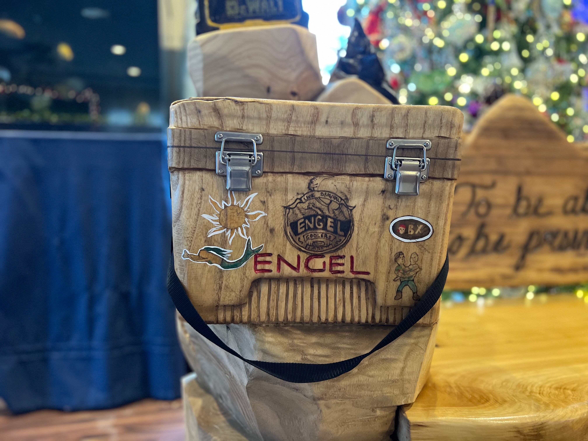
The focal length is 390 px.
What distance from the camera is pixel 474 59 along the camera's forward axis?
1567 millimetres

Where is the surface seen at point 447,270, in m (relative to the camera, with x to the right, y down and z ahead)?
(0.20, 0.07, 0.52)

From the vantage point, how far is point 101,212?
1.21m

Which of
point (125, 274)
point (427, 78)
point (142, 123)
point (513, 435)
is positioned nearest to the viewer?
point (513, 435)

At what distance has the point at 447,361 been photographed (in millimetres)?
718

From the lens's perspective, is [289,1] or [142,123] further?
[142,123]

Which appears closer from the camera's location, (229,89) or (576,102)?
(229,89)

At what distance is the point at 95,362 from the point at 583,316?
54.1 inches

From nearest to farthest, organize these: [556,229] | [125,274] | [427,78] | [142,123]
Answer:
[556,229] → [125,274] → [427,78] → [142,123]

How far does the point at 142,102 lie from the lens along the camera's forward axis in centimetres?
209

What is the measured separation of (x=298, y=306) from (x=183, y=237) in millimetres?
170

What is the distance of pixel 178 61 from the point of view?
1876 millimetres

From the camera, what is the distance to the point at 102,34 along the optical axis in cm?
199

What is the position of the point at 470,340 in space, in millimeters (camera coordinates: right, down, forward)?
(369, 250, 822)

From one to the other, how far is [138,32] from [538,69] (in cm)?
185

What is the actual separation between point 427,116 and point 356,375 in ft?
1.16

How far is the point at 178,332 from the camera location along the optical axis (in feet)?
3.00

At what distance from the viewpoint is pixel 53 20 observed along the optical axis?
6.32 ft

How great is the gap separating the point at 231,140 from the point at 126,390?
111cm

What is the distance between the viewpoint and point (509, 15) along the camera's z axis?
154 cm

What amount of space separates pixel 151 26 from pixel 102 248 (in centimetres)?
135

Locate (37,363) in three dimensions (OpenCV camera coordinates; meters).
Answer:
(-0.78, 0.43, 1.20)

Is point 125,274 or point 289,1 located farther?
point 125,274
